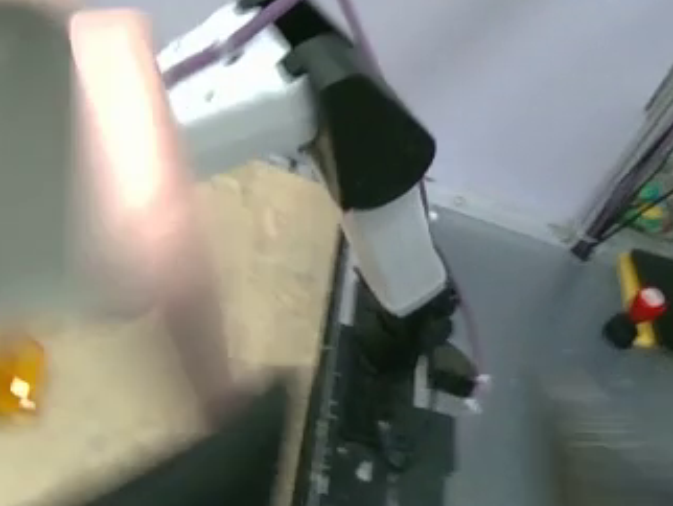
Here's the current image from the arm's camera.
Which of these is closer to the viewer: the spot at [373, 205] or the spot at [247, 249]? The spot at [373, 205]
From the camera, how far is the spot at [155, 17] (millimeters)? About 889 millimetres
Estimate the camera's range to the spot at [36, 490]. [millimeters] About 618 millimetres
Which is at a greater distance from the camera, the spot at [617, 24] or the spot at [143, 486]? The spot at [617, 24]
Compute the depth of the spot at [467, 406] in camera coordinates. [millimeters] About 789 millimetres
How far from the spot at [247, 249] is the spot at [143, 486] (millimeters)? About 756 millimetres
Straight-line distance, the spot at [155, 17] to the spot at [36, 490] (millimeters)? About 497 millimetres
